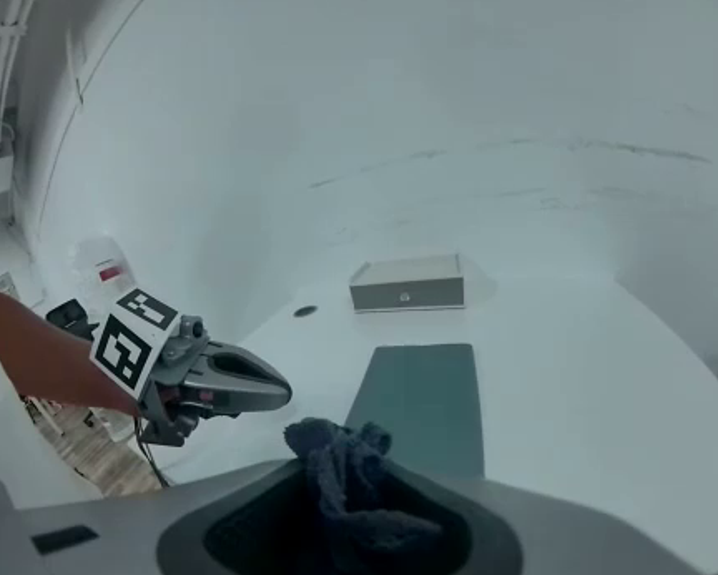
The spot at pixel (270, 449) and the spot at pixel (185, 301): which one is nearer to the camera? I'd say the spot at pixel (270, 449).
From this vantage point, how far off is the spot at pixel (353, 258)? Looks like 65.1cm.
Camera-to-spot at pixel (461, 172) range? 48.9cm.
